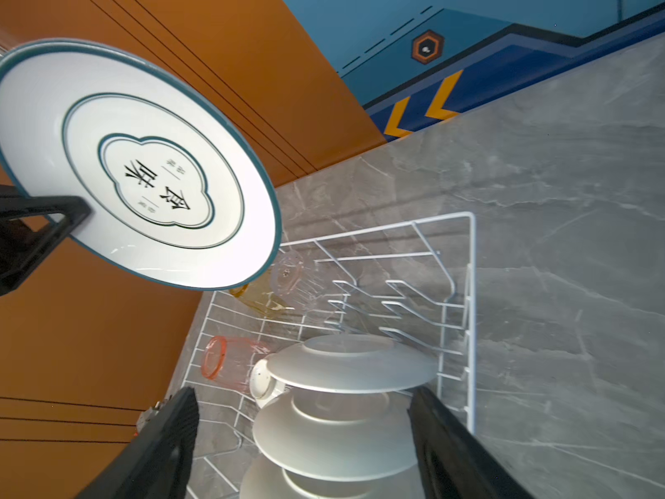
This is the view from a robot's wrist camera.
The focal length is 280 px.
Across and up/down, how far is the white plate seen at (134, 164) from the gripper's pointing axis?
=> 0.109 metres to the left and 0.048 metres up
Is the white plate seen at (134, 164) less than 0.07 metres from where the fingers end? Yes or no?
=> No
